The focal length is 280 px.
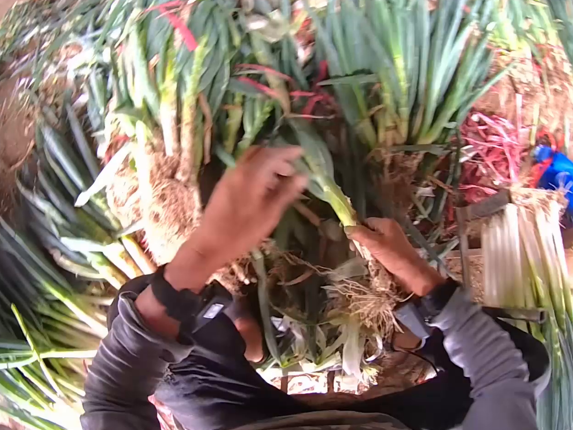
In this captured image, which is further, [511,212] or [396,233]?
[511,212]

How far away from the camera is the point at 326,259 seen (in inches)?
28.94

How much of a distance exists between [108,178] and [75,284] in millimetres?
354

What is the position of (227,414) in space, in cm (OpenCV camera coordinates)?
(-9.4, 30.7, 35.1)

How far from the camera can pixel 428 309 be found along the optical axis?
0.368 m

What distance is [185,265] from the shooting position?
26.1 cm

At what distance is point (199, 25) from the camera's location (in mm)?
577

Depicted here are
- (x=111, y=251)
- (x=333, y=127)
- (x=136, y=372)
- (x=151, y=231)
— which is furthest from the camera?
(x=333, y=127)

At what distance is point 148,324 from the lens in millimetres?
253

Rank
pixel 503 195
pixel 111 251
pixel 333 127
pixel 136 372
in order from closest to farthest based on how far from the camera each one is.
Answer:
pixel 136 372
pixel 503 195
pixel 111 251
pixel 333 127

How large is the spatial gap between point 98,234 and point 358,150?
78.2cm

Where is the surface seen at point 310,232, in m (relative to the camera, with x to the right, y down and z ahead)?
(0.062, 0.045, 0.737)

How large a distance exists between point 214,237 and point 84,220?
0.680m

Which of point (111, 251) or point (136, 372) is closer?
point (136, 372)

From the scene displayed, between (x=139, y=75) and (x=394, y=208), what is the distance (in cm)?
73.2

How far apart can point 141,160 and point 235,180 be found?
1.398ft

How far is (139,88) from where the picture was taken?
1.797 feet

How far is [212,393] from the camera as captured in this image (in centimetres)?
33.5

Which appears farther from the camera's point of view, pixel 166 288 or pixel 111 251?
pixel 111 251

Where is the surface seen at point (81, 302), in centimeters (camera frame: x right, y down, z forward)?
(-61.0, 24.9, 64.5)

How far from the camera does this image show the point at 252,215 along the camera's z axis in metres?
0.276

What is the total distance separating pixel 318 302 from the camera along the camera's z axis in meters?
0.688

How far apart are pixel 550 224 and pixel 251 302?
2.780 feet
